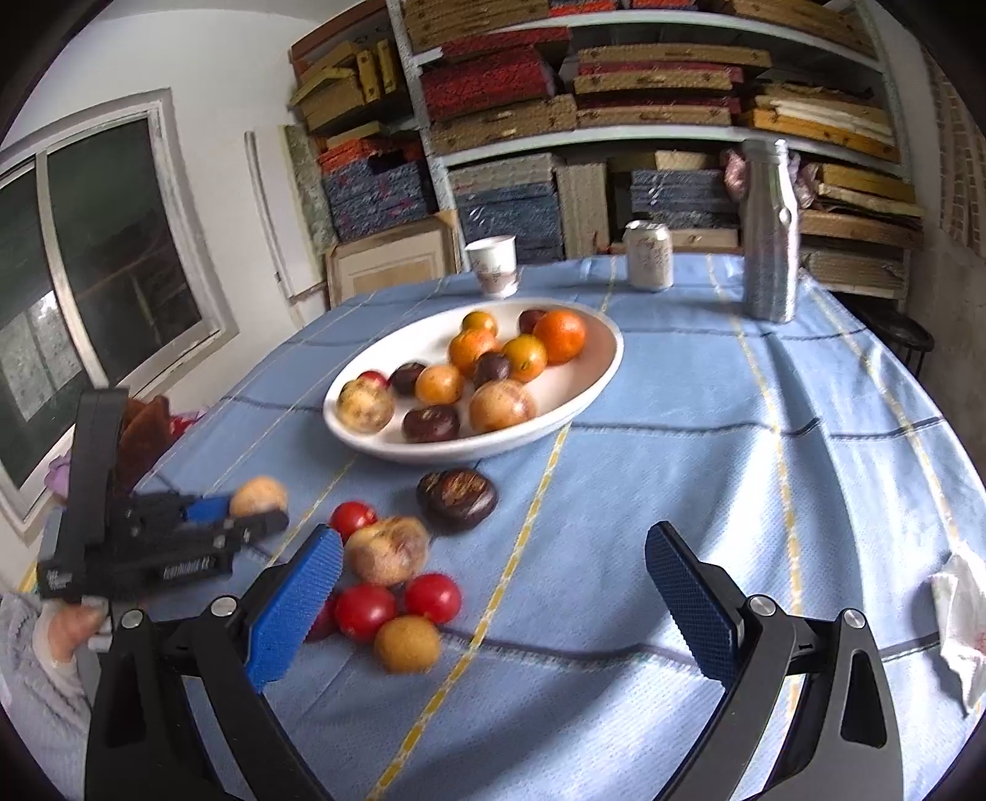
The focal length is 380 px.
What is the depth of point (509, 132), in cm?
103.8
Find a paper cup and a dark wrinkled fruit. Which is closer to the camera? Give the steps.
Paper cup: at (491, 257), depth ≈ 51.1 cm
Dark wrinkled fruit: at (432, 424), depth ≈ 25.4 cm
Compare the depths: 25.4 < 51.1
Closer: dark wrinkled fruit
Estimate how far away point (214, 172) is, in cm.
92.0
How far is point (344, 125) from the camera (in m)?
1.27
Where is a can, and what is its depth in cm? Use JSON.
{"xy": [648, 240], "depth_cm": 41.8}
